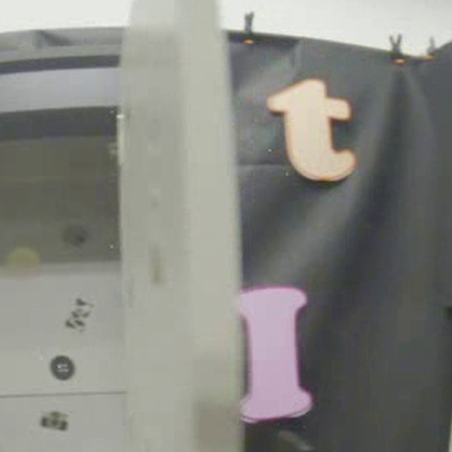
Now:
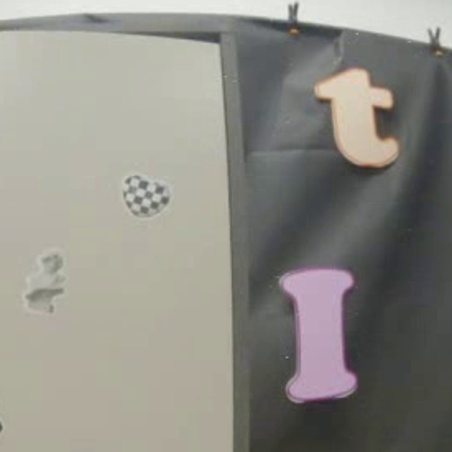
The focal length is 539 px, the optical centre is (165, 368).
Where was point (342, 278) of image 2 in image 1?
[295, 296]
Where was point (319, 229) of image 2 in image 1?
[273, 245]
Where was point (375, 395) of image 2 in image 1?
[331, 413]
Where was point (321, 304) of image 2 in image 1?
[273, 323]
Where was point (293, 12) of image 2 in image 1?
[249, 22]
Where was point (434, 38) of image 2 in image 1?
[395, 45]
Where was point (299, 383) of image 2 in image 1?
[252, 403]
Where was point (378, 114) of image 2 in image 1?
[334, 126]
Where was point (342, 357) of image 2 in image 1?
[296, 376]
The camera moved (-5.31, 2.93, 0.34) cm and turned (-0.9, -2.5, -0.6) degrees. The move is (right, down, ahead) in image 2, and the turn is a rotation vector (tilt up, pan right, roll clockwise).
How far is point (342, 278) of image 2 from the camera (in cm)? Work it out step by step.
Same point in image 1: (295, 296)
Lens distortion: too large to triangulate
Estimated depth ~ 113.2 cm
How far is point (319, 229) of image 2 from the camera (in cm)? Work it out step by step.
Same point in image 1: (273, 245)
Lens distortion: too large to triangulate
Estimated depth ~ 113.5 cm
